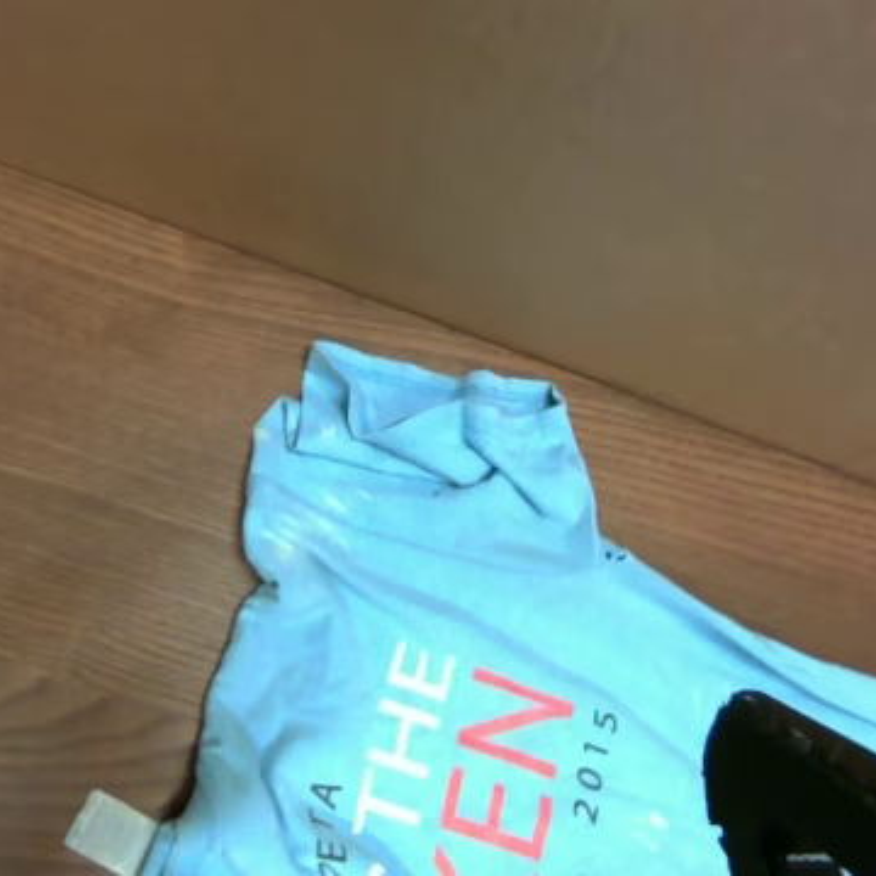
Give me the range from the camera to the small white tag seen at (113, 828). In millimetres, please.
=> Its depth is about 363 millimeters.
Aligning with the small white tag seen at (113, 828). Lateral correction? Vertical correction? In millimetres, please.
=> Needs 105 millimeters left and 249 millimeters down to point at the small white tag seen at (113, 828).
